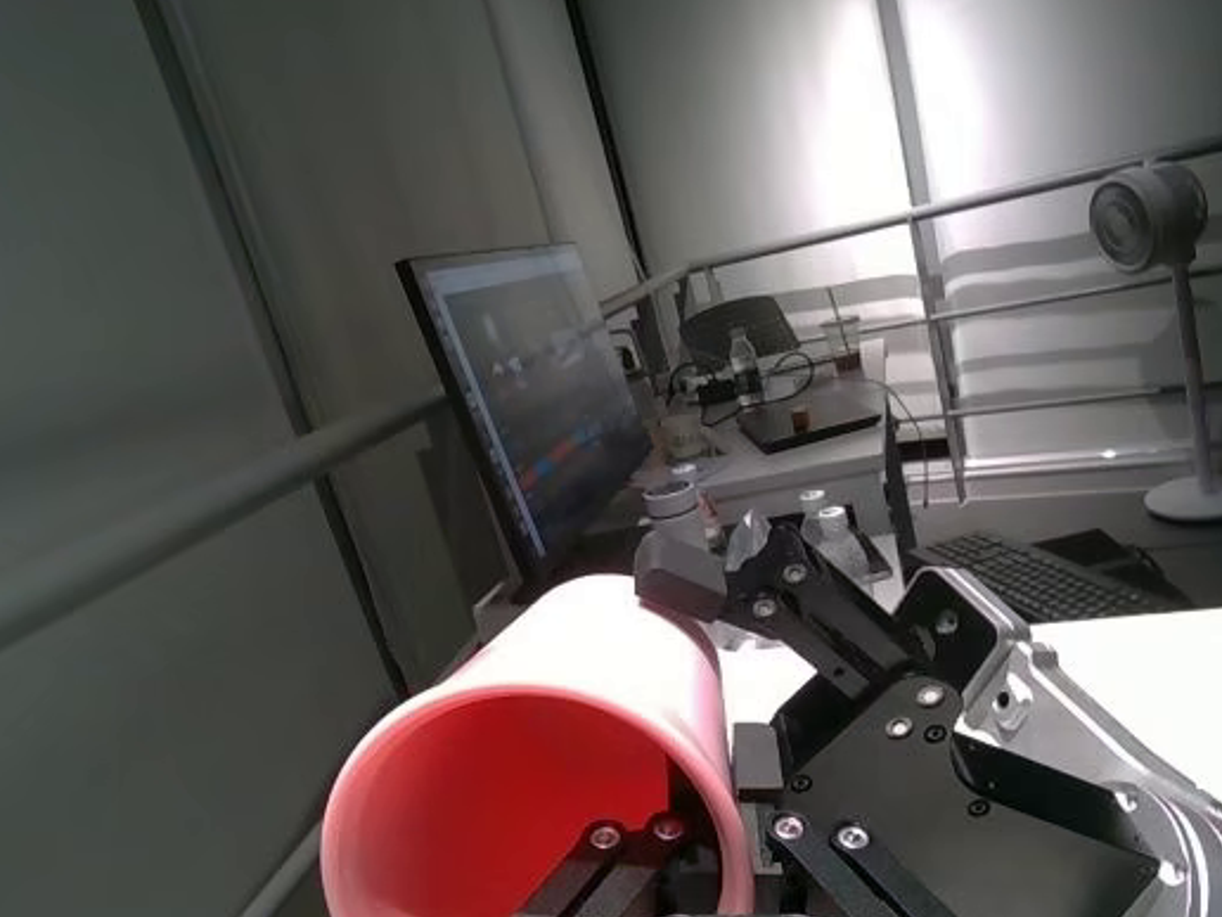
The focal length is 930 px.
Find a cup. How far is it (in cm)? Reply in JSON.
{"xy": [562, 728], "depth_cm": 20.9}
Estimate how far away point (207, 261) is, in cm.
114.3
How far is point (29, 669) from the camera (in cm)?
81.5
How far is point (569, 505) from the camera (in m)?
1.138
